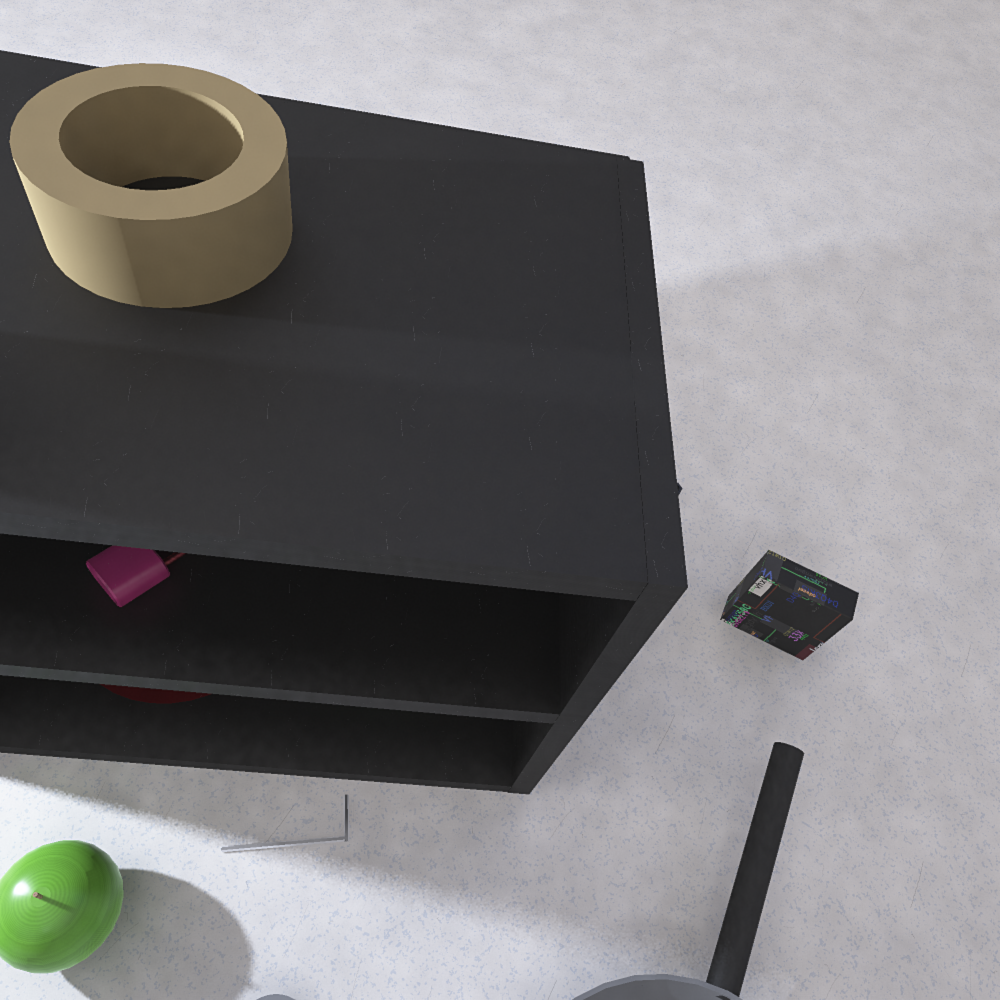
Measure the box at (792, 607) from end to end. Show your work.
Real span ≈ 8.5 cm
Edge pixels: (741, 582), (838, 630)
Span in pixels = sqrt((838 - 741)^2 + (630 - 582)^2) = 108 px
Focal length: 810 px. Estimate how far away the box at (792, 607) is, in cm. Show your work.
Distance from the camera = focal length * real span / span in pixels = 810 * 8.5 / 108 = 63.8 cm
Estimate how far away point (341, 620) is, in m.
0.472
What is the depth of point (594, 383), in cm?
38.2
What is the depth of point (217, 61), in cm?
106.4
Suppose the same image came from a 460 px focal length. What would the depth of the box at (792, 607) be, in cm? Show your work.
Distance from the camera = focal length * real span / span in pixels = 460 * 8.5 / 108 = 36.2 cm
